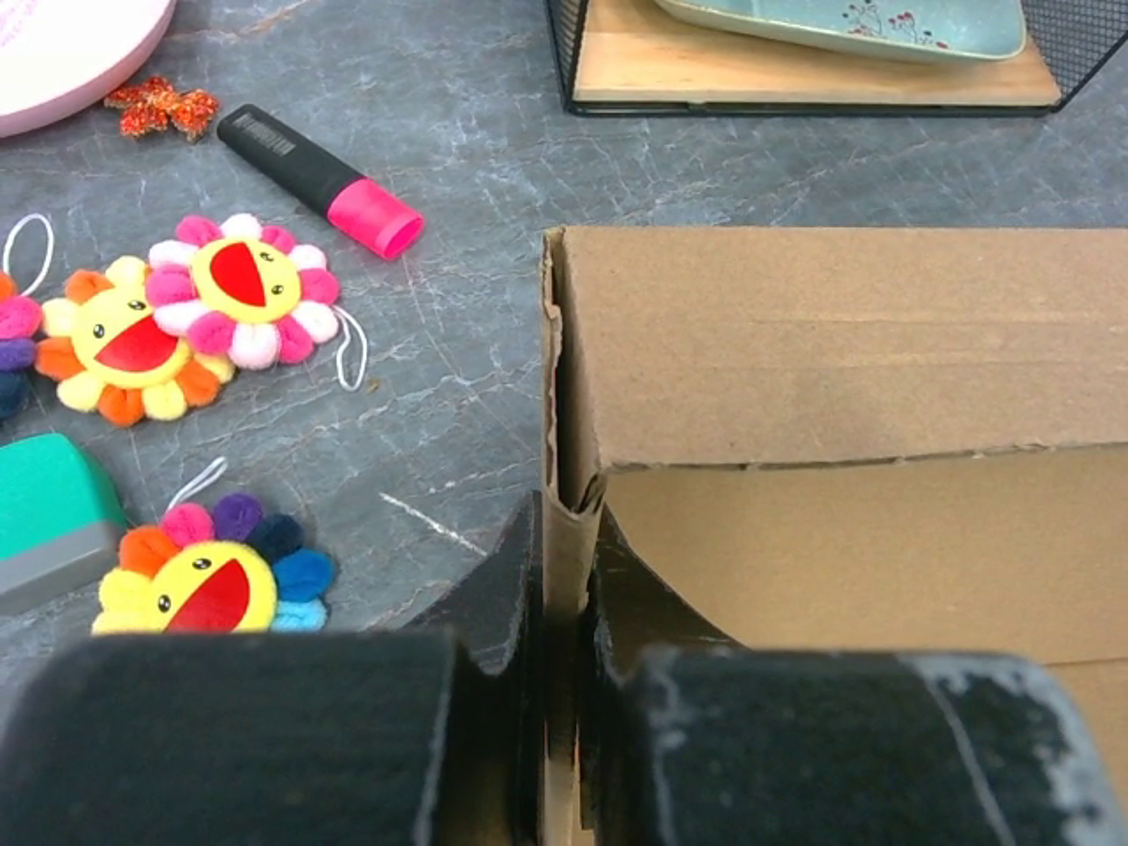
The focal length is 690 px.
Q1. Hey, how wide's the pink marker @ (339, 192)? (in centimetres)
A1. 2.5 centimetres, roughly.

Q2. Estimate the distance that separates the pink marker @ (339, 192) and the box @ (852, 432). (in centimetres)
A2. Best guess: 26.6 centimetres.

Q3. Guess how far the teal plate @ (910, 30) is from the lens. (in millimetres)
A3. The camera is 381 millimetres from the teal plate @ (910, 30).

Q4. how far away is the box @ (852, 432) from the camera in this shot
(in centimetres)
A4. The box @ (852, 432) sits about 9.4 centimetres away.

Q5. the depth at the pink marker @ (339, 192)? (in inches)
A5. I'd say 11.7 inches.

